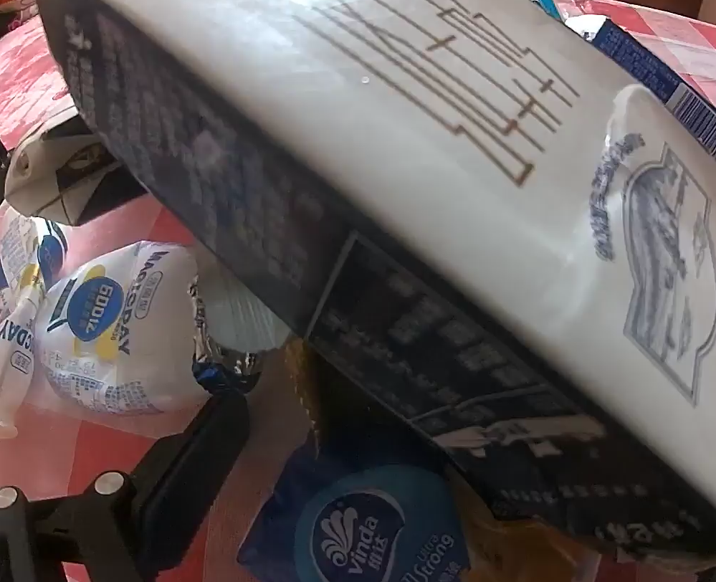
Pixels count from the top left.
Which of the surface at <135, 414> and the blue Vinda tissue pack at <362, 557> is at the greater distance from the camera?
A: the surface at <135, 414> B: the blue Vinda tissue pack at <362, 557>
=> A
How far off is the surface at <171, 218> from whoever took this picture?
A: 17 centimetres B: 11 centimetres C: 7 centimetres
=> A
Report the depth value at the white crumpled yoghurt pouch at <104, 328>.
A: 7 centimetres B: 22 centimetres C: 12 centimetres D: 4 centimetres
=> C
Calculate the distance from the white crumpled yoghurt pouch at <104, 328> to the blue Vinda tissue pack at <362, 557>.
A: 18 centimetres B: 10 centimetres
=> B
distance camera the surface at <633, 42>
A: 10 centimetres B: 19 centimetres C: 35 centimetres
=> A
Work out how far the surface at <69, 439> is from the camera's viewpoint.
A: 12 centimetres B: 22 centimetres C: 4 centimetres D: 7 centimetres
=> A
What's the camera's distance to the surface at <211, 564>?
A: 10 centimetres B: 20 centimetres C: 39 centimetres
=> A
